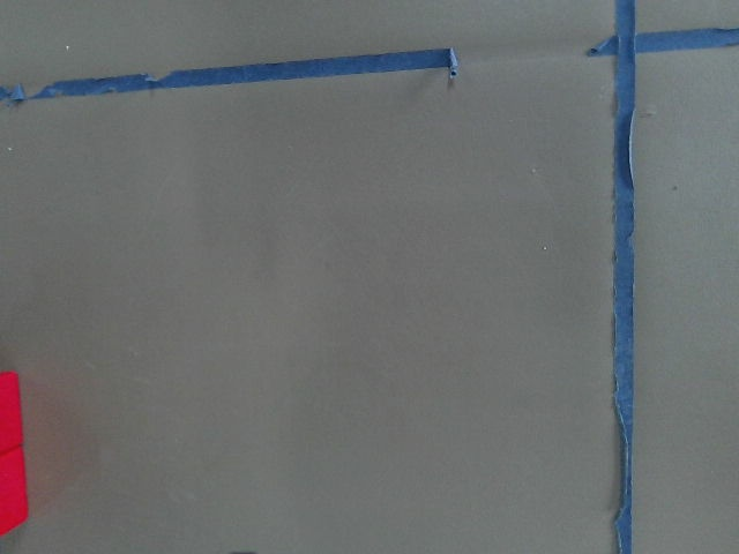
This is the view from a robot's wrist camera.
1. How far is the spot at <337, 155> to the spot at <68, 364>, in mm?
218 mm
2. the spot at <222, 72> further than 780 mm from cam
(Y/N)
N
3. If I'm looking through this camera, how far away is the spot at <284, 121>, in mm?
312 mm
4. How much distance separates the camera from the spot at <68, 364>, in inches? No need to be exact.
13 in
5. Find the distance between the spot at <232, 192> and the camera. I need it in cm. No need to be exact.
32 cm
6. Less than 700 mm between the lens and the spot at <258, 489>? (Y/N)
Y
